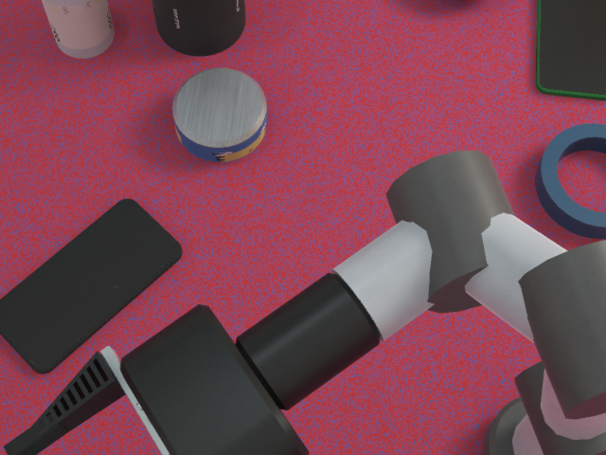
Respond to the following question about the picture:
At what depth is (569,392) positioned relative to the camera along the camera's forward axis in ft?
1.545

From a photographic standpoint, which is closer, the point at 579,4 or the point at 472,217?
the point at 472,217

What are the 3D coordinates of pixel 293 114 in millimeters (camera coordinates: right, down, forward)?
(-9, -106, 932)

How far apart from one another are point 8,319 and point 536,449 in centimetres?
43.8

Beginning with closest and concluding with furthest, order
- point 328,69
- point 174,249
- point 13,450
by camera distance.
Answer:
point 13,450 < point 174,249 < point 328,69

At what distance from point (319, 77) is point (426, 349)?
0.937ft

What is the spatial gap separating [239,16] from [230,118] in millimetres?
115

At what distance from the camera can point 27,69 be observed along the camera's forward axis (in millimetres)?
950

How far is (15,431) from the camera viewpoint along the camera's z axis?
31.46 inches

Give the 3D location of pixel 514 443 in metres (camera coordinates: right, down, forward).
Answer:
(0.162, 0.164, 0.759)

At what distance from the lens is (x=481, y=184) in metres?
0.535

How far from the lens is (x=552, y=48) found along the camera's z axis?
0.959 m

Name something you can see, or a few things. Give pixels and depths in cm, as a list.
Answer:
- can [220,115]: 89.0 cm

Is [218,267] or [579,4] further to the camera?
[579,4]

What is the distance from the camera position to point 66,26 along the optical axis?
91.1 centimetres

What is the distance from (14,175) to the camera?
90.0 centimetres

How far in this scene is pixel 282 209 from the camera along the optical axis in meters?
0.889

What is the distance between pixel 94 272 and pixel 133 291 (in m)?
0.039
